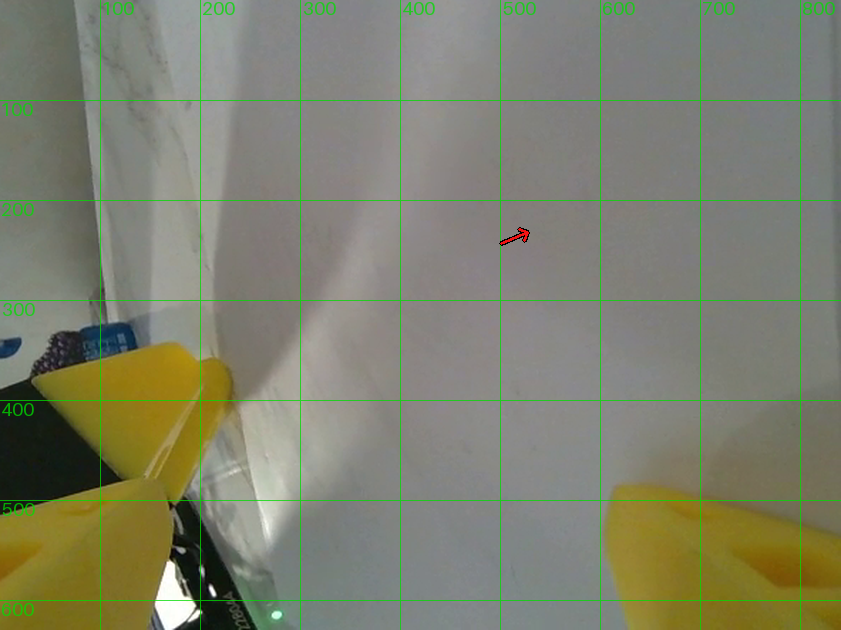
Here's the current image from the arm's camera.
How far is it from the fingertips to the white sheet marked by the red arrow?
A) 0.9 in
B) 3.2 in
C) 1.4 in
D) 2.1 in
D
